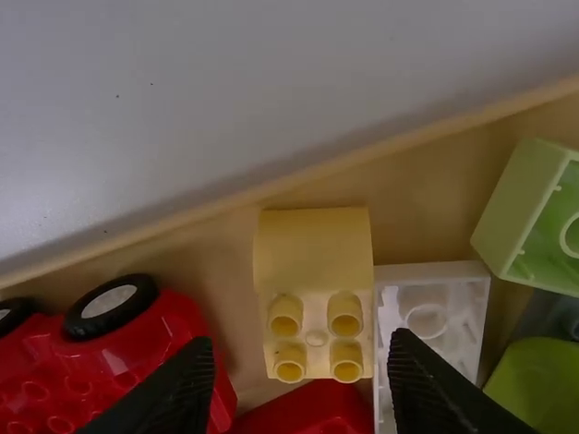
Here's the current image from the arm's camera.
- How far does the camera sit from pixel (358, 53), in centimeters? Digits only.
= 9
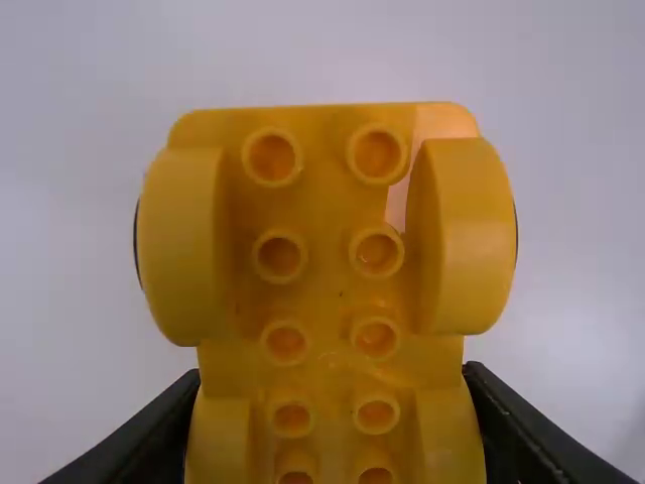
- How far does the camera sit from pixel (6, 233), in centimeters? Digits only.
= 18
